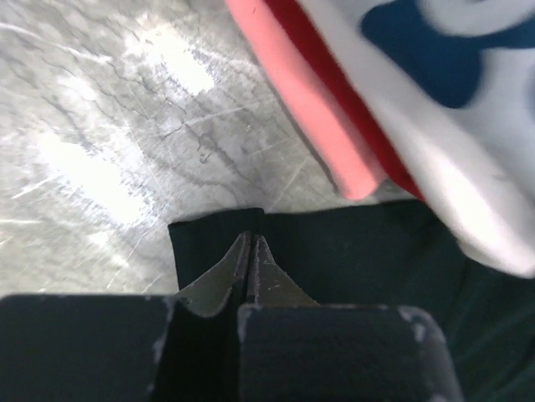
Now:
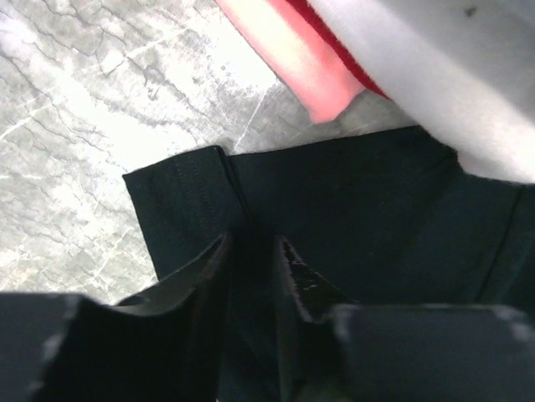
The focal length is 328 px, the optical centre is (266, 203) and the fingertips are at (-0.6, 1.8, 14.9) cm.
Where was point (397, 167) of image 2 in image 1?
[394, 230]
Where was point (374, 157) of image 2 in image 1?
[379, 222]
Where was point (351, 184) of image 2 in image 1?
[359, 242]
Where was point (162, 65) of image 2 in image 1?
[216, 135]
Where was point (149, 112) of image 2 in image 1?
[197, 173]
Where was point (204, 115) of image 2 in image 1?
[247, 180]
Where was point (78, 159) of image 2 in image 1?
[120, 209]
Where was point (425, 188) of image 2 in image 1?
[411, 246]
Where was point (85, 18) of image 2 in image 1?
[150, 86]
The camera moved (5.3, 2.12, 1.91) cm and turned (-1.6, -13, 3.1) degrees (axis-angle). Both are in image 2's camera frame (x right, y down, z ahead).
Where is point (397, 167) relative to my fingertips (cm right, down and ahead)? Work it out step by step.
Match in image 1: (394, 230)
Lens distortion: small
Corrected for the turn = (394, 230) rotated by (1.6, 13, -3.1) degrees = (491, 214)
Disparity in x = 491 − 397 = 94 px
Pixels from centre = 491 − 266 = 225 px
Depth = (focal length × move right − pixels from centre × move ahead) / disparity = (328 × 5.3 − 225 × 1.91) / 94 = (1738.4 − 429.75) / 94 = 1308.65 / 94 = 13.9 cm
Right of the camera = (x − centre x) × depth / focal length = (397 − 266) × 13.9 / 328 = 5.6 cm
Down from the camera = (y − centre y) × depth / focal length = (167 − 203) × 13.9 / 328 = -1.5 cm
Offset = (right, down, depth) − fingertips = (5.6, -1.5, 13.9) − (-0.6, 1.8, 14.9) = (6.2, -3.3, -1.0) cm
Between the fingers? no
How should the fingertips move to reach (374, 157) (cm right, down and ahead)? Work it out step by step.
Match in image 1: (379, 222)
Lens distortion: small
Corrected for the turn = (379, 222) rotated by (1.6, 13, -3.1) degrees = (472, 205)
Disparity in x = 472 − 374 = 98 px
Pixels from centre = 472 − 266 = 206 px
Depth = (focal length × move right − pixels from centre × move ahead) / disparity = (328 × 5.3 − 206 × 1.91) / 98 = (1738.4 − 393.46) / 98 = 1344.94 / 98 = 13.7 cm
Right of the camera = (x − centre x) × depth / focal length = (374 − 266) × 13.7 / 328 = 4.5 cm
Down from the camera = (y − centre y) × depth / focal length = (157 − 203) × 13.7 / 328 = -1.9 cm
Offset = (right, down, depth) − fingertips = (4.5, -1.9, 13.7) − (-0.6, 1.8, 14.9) = (5.1, -3.7, -1.2) cm
Between the fingers? no
